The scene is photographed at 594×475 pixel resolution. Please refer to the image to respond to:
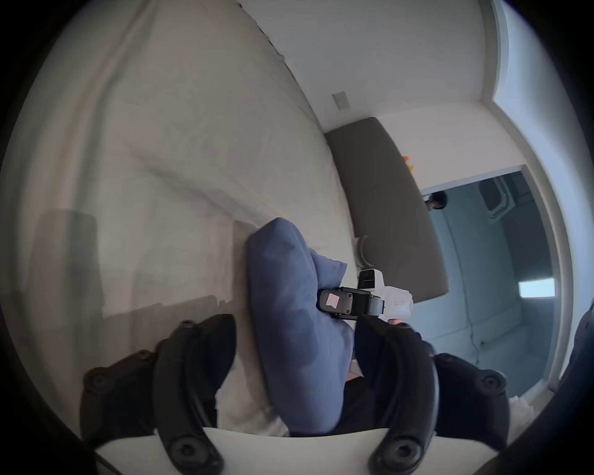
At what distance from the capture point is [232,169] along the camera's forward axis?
0.146 metres

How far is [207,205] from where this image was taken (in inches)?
4.45

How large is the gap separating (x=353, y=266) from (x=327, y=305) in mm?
556

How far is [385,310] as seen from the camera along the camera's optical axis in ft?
0.893

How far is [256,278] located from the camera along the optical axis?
5.27 inches

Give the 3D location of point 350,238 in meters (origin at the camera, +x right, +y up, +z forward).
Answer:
(0.257, 0.000, 0.836)

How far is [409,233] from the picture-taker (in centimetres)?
89.2

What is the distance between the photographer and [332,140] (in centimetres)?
132.8

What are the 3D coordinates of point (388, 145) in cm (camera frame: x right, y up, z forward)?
(67.9, 69.9, 108.8)

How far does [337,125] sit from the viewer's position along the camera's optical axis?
53.39 inches

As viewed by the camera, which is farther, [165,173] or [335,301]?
[335,301]

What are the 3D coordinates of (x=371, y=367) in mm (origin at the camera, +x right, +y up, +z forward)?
(41, -71, 74)

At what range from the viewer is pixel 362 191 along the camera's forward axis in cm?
109.4

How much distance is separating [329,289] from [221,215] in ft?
0.621

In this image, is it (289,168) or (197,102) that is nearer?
(197,102)

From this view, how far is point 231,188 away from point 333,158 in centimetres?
131.7

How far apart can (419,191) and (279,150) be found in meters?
1.045

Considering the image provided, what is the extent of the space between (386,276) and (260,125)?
3.124ft

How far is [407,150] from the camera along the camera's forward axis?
3.508 ft

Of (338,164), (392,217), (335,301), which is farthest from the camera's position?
(338,164)

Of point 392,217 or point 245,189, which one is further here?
point 392,217

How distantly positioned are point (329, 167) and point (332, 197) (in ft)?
0.836

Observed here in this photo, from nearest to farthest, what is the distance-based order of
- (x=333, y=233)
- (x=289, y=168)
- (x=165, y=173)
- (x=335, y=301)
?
(x=165, y=173) < (x=335, y=301) < (x=289, y=168) < (x=333, y=233)
